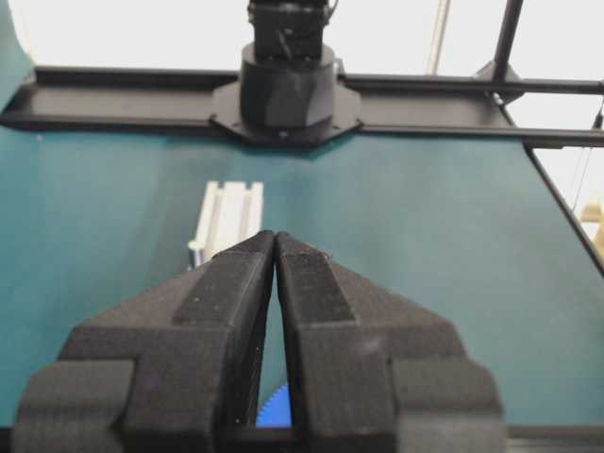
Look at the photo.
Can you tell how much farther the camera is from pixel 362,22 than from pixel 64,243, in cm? 78.3
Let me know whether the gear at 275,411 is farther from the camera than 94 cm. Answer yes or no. no
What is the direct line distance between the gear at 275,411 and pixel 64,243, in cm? 31.5
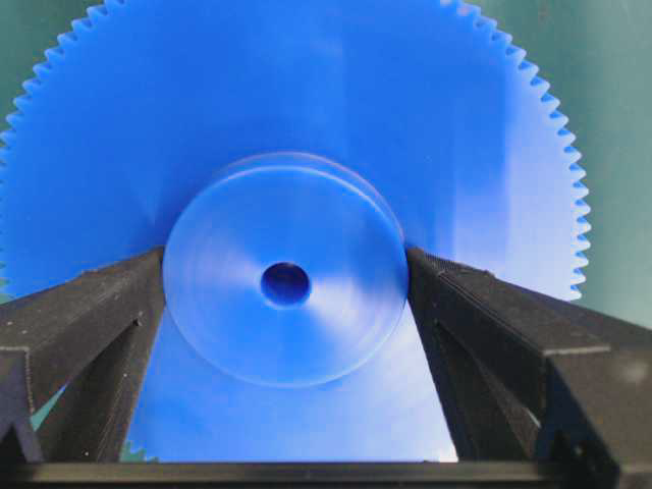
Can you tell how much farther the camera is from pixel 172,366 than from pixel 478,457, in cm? 7.7
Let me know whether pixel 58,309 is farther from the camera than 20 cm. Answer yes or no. no
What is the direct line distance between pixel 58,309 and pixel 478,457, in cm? 8.1
